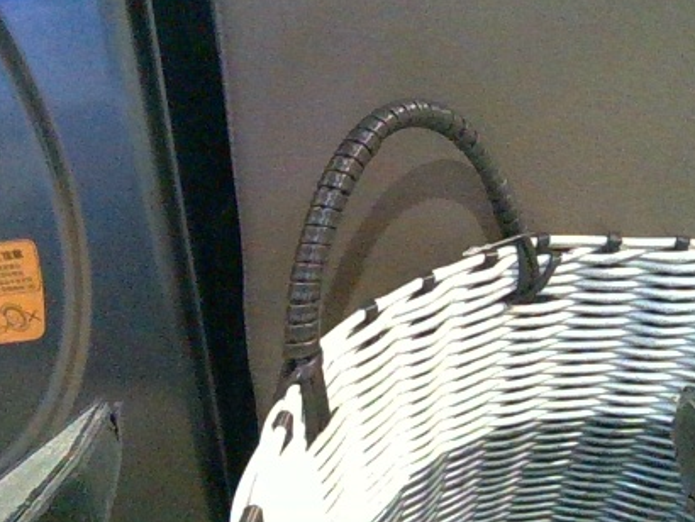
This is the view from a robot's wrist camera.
How far is the woven basket near (460, 353) from where the picture was taken, in cm? A rough figure will do. Approx. 33 cm.
At what distance from the camera does the surface at (102, 104) appear, in cm? A rough figure will do. Approx. 28 cm.
Taking depth into account, what's the distance between the surface at (34, 433) and the surface at (412, 485), in cm? A rough figure will do. Approx. 22 cm.
How far into the scene is the surface at (412, 485), counting from the camera, in cm? A rough figure will do. Approx. 35 cm.
If I'm looking through this camera, how far away is the surface at (117, 343), in cm? A rough figure will do. Approx. 35 cm.
Depth to the surface at (34, 433), please. Answer in cm. A rough figure will do. Approx. 38 cm.
Does the surface at (65, 336) lie beyond 90 cm of the camera? Answer yes or no. No.
Distance, the surface at (102, 104) to the woven basket near (460, 353), in cm? A rough figure will do. Approx. 20 cm.
